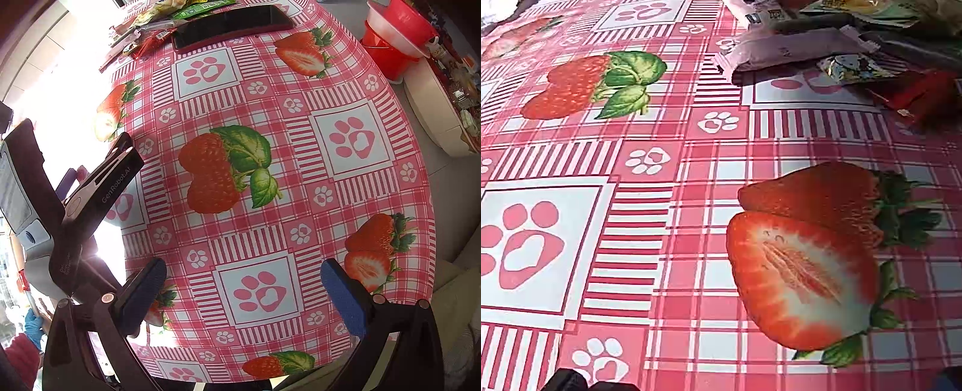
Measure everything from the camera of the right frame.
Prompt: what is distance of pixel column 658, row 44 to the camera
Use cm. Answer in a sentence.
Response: The range from the camera to pixel column 658, row 44 is 26.5 cm.

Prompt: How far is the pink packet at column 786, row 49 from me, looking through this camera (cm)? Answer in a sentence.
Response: Seen from the camera, the pink packet at column 786, row 49 lies at a depth of 22.8 cm.

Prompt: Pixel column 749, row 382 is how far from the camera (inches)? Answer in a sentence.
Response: Pixel column 749, row 382 lies at roughly 4.2 in from the camera.

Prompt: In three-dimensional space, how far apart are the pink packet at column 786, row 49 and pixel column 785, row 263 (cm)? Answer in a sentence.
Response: Measured in 3D, the distance from the pink packet at column 786, row 49 to pixel column 785, row 263 is 14.6 cm.

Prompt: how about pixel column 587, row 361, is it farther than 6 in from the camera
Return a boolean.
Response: False

